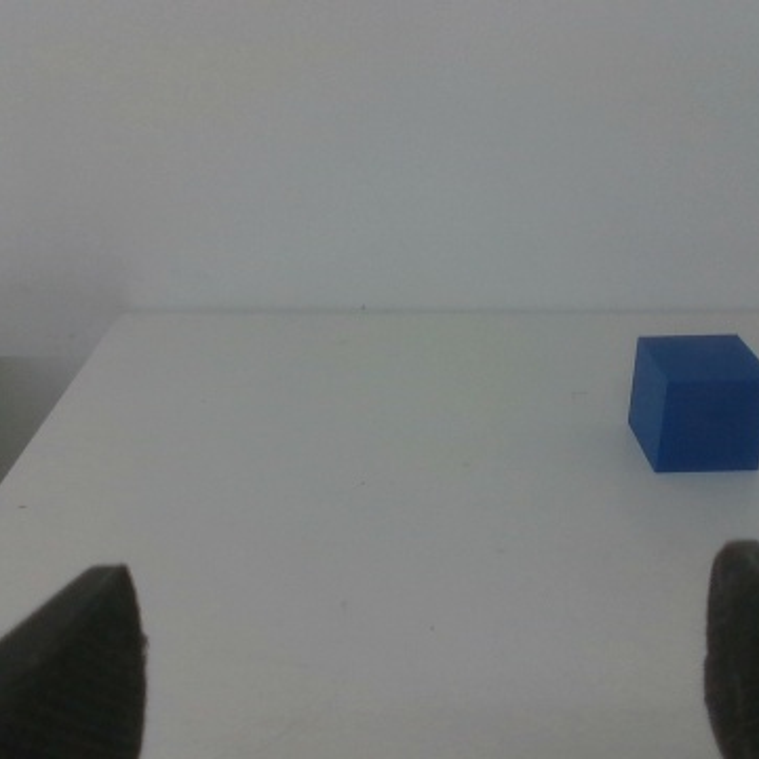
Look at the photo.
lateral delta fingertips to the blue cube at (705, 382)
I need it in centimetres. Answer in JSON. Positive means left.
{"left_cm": -13.6}
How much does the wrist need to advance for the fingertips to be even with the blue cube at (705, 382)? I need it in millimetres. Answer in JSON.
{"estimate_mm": 311}
